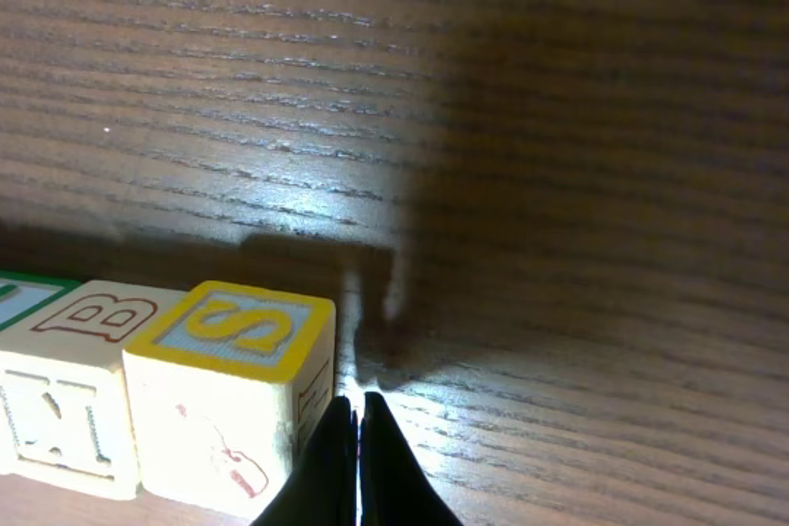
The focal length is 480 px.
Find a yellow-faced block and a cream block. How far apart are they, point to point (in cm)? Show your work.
Yellow-faced block: pixel (228, 363), depth ~ 7.6 cm
Cream block: pixel (56, 352), depth ~ 8.2 cm
Offset across the image ~ 3.2 cm
Depth offset = 8.2 - 7.6 = 0.6 cm
Total distance = sqrt(offset across the image**2 + depth offset**2) = sqrt(3.2**2 + 0.6**2) = 3.3 cm
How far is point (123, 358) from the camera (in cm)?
7.8
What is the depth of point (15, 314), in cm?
9.3
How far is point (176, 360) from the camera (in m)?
0.076
